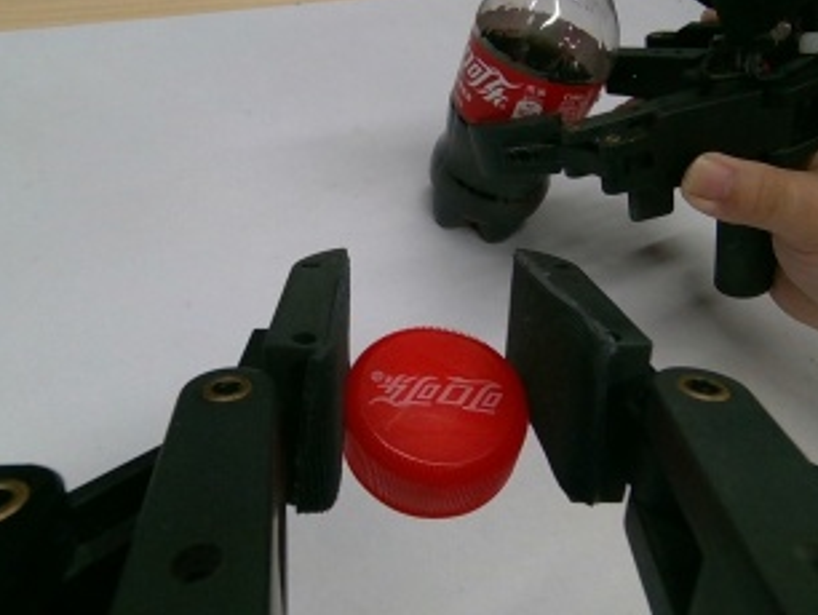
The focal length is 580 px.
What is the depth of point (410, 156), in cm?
33.2
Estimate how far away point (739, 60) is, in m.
0.214
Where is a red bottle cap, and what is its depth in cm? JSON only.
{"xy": [437, 421], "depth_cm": 8.9}
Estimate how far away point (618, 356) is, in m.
0.077
